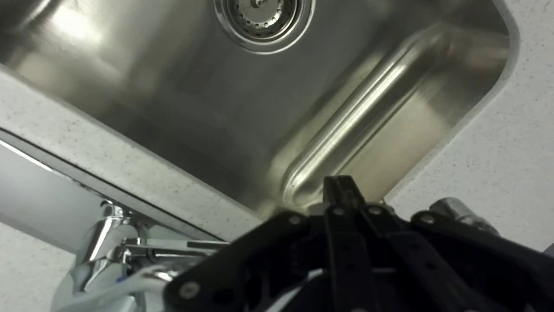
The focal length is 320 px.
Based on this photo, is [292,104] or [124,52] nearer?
[124,52]

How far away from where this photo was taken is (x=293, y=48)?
393mm

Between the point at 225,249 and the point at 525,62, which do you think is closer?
the point at 225,249

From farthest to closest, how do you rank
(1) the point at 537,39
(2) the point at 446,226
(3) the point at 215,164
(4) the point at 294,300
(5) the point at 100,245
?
(3) the point at 215,164 → (1) the point at 537,39 → (5) the point at 100,245 → (2) the point at 446,226 → (4) the point at 294,300

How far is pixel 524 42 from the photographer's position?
0.278m

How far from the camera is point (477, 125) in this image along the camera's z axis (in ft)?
0.982

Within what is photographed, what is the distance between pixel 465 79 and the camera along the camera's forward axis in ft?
1.079

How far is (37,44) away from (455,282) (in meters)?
0.393

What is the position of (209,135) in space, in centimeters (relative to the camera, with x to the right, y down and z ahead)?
(-8.5, -2.7, 39.0)

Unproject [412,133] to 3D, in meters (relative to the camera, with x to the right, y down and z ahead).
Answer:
(0.153, -0.027, 0.361)

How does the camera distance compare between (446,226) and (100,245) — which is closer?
(446,226)

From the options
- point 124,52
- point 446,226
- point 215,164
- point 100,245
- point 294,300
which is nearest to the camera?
point 294,300

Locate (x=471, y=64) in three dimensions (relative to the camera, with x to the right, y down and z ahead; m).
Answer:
(0.197, -0.094, 0.325)

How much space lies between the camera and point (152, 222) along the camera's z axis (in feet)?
0.810

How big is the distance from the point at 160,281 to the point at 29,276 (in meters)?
0.225

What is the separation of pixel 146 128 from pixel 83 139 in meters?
0.119

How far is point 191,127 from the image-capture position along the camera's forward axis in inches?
14.93

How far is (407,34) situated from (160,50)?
29.5cm

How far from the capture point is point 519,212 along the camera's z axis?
366mm

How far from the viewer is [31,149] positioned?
213mm

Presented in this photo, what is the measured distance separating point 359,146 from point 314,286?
0.342m

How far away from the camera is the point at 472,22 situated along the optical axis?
0.310 meters

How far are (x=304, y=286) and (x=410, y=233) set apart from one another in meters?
0.040
